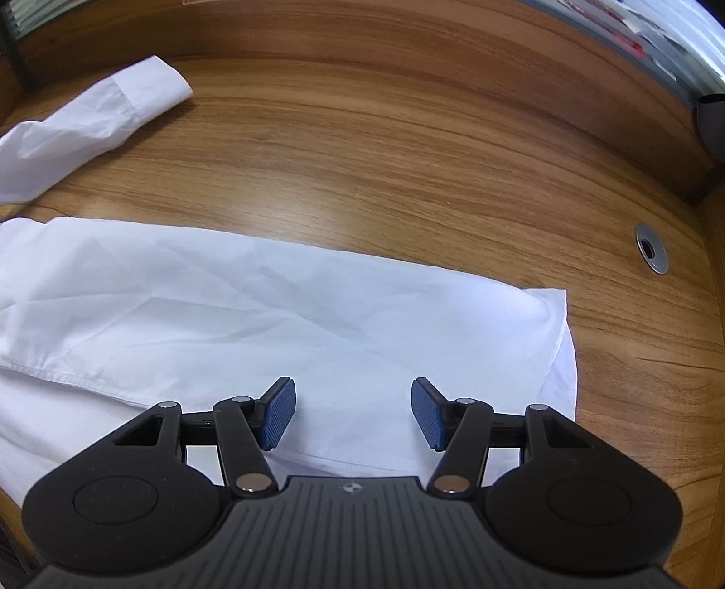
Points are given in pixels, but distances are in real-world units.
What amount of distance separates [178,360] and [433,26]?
0.399 m

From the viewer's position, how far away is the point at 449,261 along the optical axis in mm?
241

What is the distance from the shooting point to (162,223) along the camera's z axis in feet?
0.784

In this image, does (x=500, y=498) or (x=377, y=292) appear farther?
(x=377, y=292)

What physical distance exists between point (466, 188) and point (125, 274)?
27.5 cm

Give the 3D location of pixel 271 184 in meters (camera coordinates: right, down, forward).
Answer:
(-0.064, -0.095, 0.258)

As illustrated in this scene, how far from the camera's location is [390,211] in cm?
25.4

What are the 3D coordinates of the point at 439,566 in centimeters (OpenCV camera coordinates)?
(1.3, 3.8, 3.7)

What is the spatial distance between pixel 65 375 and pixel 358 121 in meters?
0.326

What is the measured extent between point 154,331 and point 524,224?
293 mm

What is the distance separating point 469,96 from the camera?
326 millimetres

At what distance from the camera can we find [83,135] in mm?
233

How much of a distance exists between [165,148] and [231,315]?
0.685 feet

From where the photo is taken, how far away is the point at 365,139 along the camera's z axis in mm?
283

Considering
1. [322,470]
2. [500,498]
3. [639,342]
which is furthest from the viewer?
[639,342]

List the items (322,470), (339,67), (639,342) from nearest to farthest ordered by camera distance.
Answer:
(322,470)
(639,342)
(339,67)

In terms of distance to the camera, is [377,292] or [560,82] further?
[560,82]

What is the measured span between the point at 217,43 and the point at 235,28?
0.039 meters

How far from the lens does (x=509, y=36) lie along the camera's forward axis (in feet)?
0.840

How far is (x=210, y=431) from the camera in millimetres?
85

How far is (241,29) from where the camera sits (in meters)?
0.311

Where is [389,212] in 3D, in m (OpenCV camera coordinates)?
(0.030, -0.068, 0.253)

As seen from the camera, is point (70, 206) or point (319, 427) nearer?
point (319, 427)
